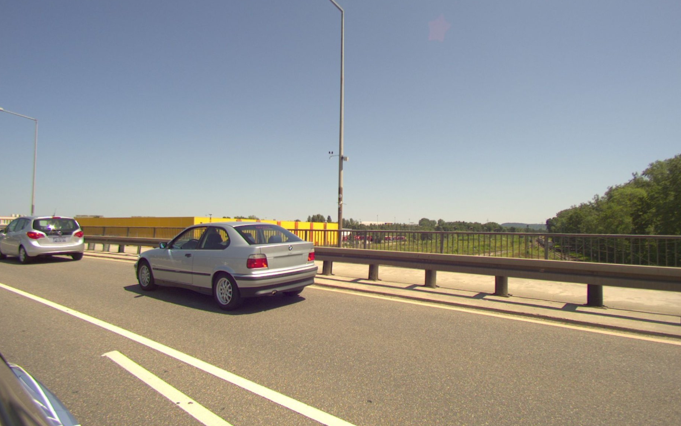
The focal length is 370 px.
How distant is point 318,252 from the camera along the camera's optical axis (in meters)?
5.70

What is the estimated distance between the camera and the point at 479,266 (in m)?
6.40

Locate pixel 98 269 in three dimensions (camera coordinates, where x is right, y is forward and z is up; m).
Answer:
(-7.20, 10.95, -1.63)

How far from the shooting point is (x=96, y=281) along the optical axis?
8.73 meters

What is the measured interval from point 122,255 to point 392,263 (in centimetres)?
1162

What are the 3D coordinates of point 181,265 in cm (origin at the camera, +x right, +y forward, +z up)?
(-279, 645, -89)

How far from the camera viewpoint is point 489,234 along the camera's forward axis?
29.9 ft

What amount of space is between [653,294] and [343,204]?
822 centimetres

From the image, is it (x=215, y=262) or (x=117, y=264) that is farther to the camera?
(x=117, y=264)

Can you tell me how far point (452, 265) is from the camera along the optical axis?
6666mm

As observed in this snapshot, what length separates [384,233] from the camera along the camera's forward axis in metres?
11.0

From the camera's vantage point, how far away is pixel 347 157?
12394 millimetres

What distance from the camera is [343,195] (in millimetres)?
12421

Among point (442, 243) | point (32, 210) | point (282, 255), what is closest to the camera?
point (282, 255)

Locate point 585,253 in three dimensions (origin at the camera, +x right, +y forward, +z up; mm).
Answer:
(5110, 7768, -819)

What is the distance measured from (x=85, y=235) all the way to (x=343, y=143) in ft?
30.7

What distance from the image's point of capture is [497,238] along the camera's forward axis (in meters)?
9.09

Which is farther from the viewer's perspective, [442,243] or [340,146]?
[340,146]

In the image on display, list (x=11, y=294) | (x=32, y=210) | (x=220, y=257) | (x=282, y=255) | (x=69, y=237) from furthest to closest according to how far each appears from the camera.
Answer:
(x=32, y=210) > (x=69, y=237) > (x=11, y=294) > (x=220, y=257) > (x=282, y=255)

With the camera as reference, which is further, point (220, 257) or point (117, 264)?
point (117, 264)

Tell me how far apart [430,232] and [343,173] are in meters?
3.98

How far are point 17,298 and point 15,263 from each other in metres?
7.73

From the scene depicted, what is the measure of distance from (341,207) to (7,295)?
852 cm
